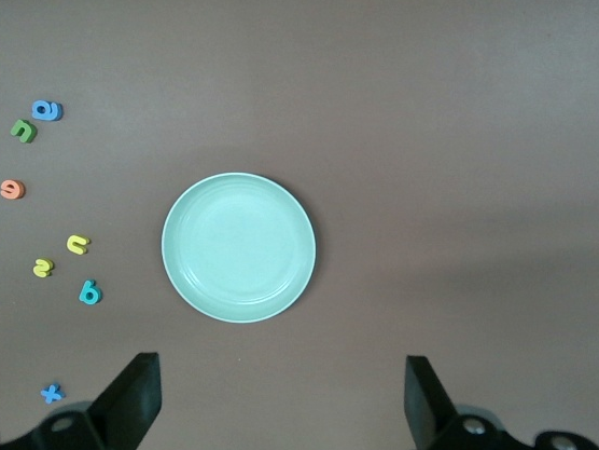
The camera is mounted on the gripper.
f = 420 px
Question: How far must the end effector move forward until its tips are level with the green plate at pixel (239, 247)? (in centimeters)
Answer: Roughly 39.3cm ahead of the tips.

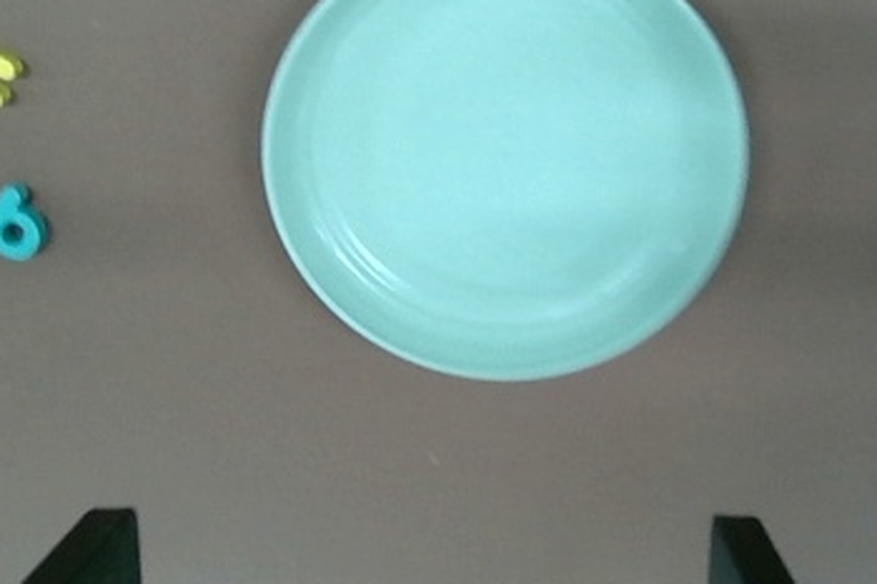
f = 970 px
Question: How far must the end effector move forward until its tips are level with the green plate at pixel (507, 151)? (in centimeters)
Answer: Roughly 26.3cm ahead of the tips.

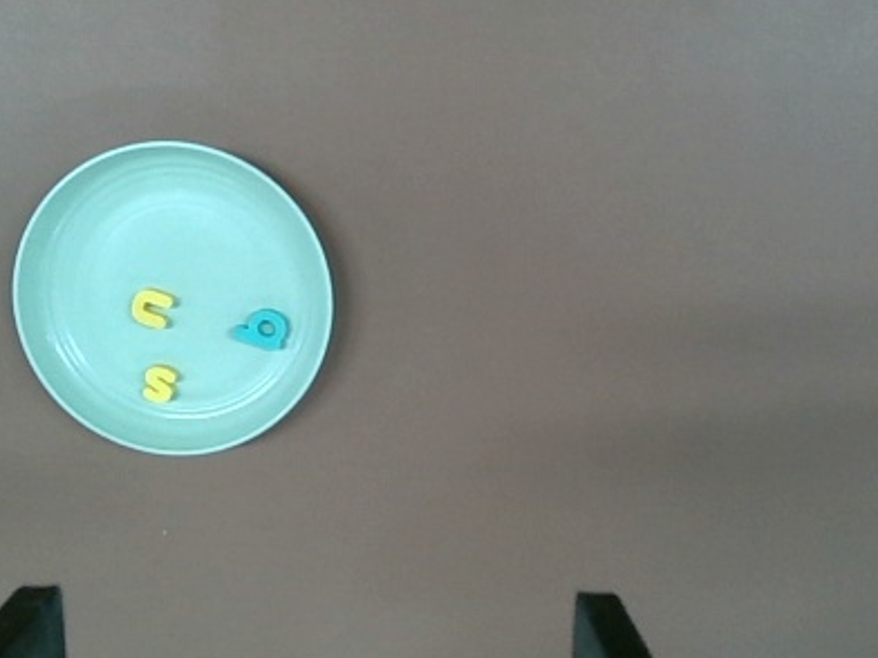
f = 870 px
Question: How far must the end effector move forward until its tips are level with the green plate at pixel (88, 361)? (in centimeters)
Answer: Roughly 40.2cm ahead of the tips.

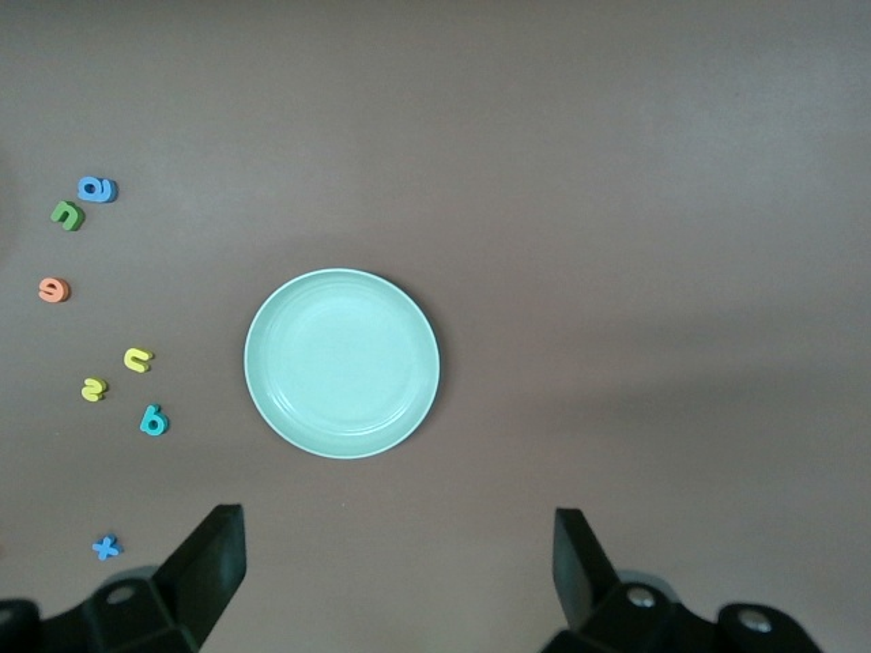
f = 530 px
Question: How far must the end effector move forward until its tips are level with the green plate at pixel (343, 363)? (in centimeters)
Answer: Roughly 39.2cm ahead of the tips.

